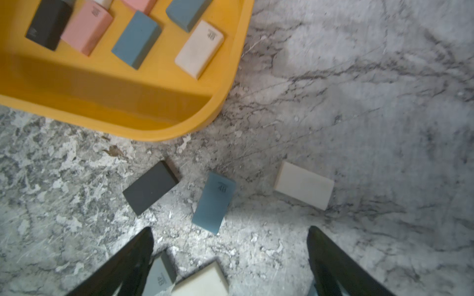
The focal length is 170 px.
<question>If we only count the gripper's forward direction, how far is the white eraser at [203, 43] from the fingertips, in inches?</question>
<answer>The white eraser at [203, 43] is 4.3 inches ahead.</answer>
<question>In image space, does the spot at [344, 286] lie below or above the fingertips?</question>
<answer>In the photo, the spot at [344, 286] is below the fingertips.</answer>
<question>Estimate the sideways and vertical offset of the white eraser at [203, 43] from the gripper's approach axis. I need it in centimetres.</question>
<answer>It's 2.7 centimetres to the left and 9.6 centimetres up.</answer>
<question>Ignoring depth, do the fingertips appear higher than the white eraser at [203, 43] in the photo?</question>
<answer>No.</answer>
